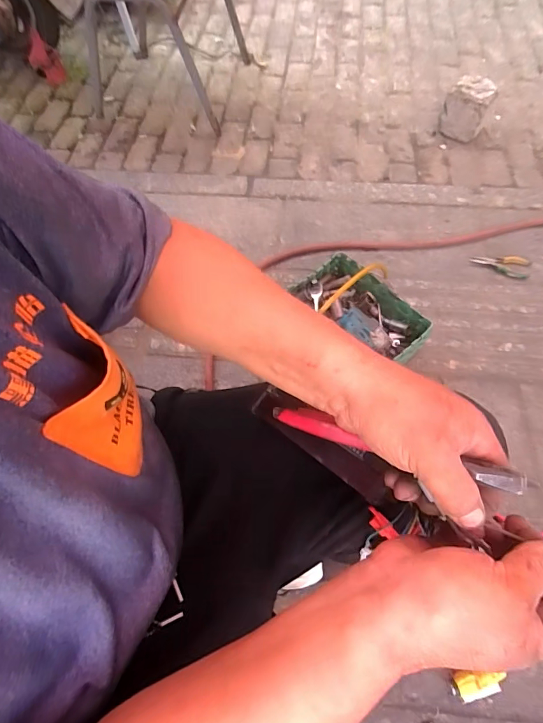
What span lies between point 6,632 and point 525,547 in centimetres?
31.4

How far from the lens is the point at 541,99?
1.472 m

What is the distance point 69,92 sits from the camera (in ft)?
5.191

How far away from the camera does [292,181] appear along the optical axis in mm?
1277

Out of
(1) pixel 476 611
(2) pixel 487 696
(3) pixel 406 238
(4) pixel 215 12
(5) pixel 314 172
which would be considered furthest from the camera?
(4) pixel 215 12

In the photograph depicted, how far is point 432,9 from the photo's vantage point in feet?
5.995

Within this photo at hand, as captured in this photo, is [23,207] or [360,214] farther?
[360,214]

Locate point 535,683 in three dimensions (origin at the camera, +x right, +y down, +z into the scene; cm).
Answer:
(43.9, 53.1, 64.8)

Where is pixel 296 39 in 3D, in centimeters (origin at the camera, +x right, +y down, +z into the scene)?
(11.0, -142.2, 165.2)

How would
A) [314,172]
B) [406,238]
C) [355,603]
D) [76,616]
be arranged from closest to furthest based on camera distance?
[355,603]
[76,616]
[406,238]
[314,172]

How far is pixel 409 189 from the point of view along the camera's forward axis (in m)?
1.249

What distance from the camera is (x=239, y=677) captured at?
24.5 centimetres

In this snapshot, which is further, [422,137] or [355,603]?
[422,137]

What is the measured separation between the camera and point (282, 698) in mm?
224

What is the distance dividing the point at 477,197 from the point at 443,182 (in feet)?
0.397

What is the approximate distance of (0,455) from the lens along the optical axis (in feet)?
0.656

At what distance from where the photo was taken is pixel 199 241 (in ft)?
1.111

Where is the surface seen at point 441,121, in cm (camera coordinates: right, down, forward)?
(61.6, -87.3, 134.6)

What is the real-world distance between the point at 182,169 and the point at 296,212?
1.453 feet

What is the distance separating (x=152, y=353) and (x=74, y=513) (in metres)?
0.773

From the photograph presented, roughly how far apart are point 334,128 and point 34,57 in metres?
1.271

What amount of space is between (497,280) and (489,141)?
68.8cm

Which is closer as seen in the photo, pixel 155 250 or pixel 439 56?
pixel 155 250
